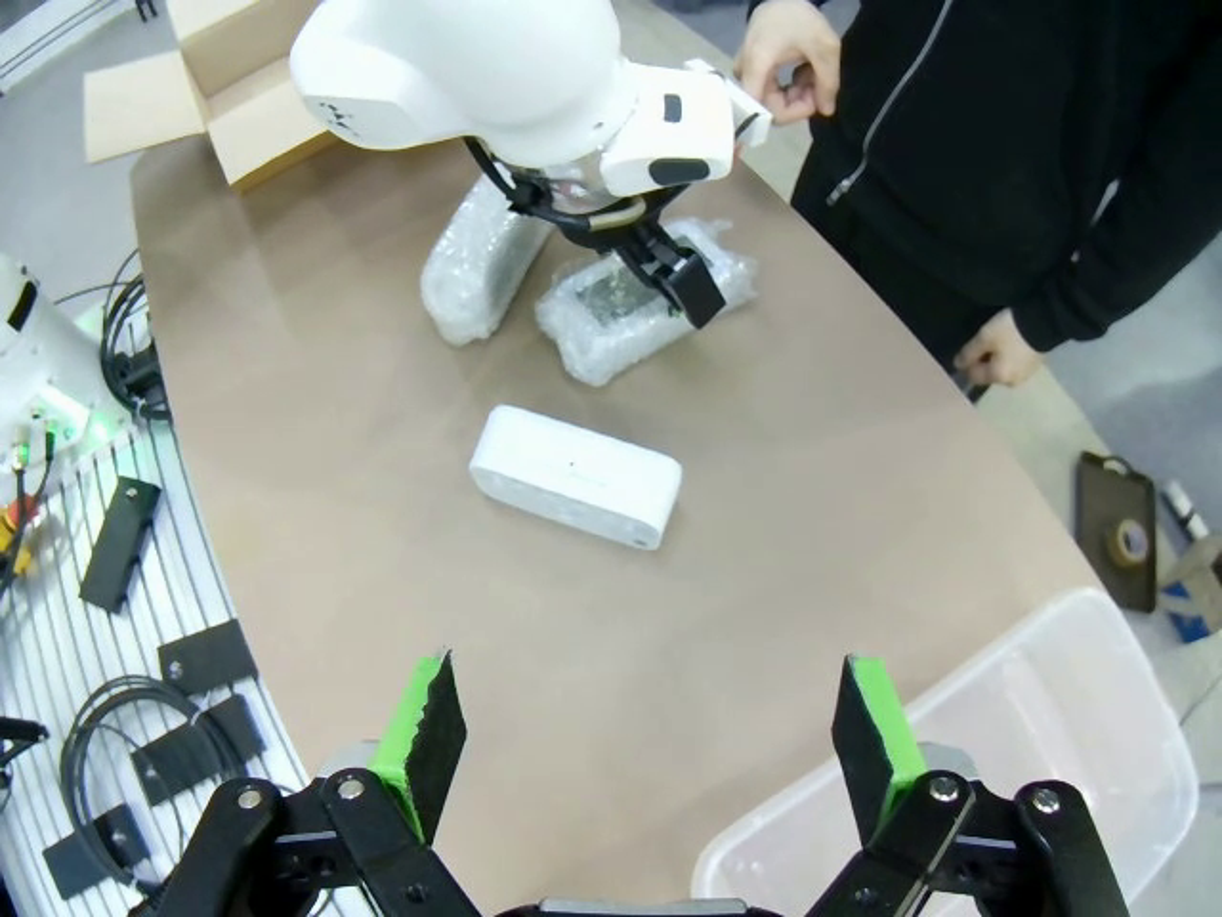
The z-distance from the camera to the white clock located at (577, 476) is 434 mm.
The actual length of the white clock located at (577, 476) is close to 134 mm.
